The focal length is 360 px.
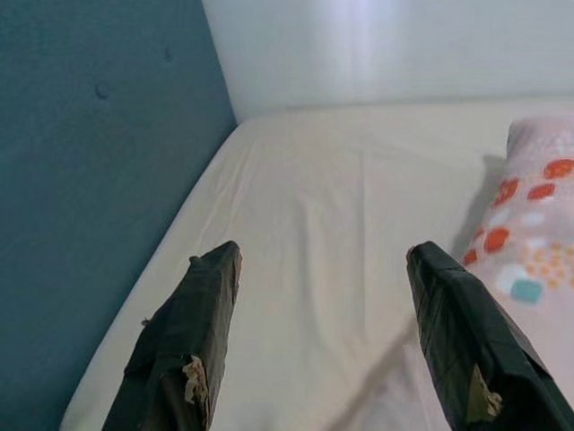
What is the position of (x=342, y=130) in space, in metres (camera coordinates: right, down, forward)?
(0.127, -0.190, 0.838)

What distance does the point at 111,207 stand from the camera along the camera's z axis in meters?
0.56

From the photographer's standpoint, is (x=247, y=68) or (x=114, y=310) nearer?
(x=114, y=310)

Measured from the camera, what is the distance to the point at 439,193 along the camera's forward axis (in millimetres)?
609

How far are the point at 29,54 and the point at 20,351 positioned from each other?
0.35m

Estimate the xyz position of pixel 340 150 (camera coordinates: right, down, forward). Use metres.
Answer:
(0.115, -0.134, 0.780)

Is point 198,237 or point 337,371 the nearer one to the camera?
point 337,371

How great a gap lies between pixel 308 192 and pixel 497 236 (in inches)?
14.55

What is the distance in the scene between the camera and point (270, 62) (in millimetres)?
896

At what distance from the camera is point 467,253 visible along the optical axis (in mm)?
394

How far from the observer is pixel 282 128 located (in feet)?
2.93

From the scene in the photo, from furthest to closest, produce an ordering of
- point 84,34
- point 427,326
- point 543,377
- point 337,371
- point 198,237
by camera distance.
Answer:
point 198,237
point 84,34
point 337,371
point 427,326
point 543,377

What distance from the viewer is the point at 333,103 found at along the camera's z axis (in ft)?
3.04

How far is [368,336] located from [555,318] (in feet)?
0.69

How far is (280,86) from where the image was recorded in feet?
3.05

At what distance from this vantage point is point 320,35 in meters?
0.84

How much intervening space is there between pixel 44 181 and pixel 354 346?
432mm

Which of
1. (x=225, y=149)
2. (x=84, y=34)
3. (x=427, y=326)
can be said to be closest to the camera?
(x=427, y=326)

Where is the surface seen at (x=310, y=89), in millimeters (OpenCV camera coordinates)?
(60, -312, 916)

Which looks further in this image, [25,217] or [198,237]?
[198,237]

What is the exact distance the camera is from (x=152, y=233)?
669mm

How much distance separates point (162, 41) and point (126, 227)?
362 mm

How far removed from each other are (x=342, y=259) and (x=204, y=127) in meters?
0.48
